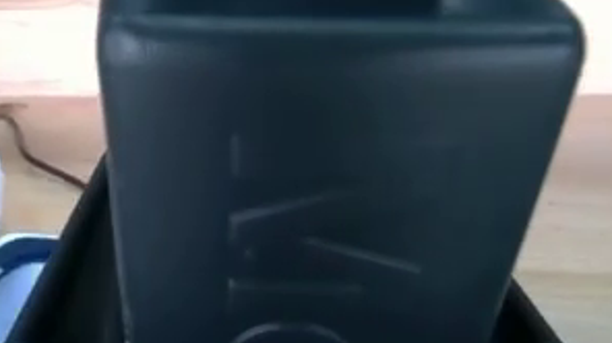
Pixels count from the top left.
foreground pick, the surface at [56, 44] vs the surface at [288, 176]:
surface at [288, 176]
the surface at [249, 317] observed depth (mm):
63
estimated depth of the surface at [364, 50] (mm):
50
the surface at [162, 337] z distance from camera (mm):
64
